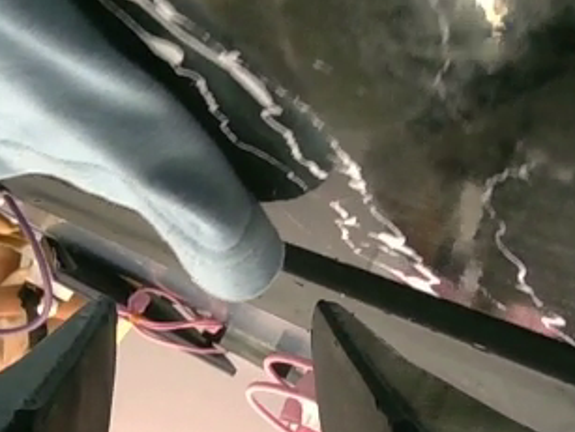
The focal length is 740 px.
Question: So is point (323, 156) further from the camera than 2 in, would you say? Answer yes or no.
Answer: yes

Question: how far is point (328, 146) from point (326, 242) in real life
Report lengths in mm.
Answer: roughly 72 mm

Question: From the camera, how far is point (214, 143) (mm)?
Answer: roughly 150 mm

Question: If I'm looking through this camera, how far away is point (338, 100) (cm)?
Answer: roughly 10.4 cm

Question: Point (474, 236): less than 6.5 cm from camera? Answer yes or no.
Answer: no

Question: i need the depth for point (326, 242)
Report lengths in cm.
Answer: roughly 19.3 cm

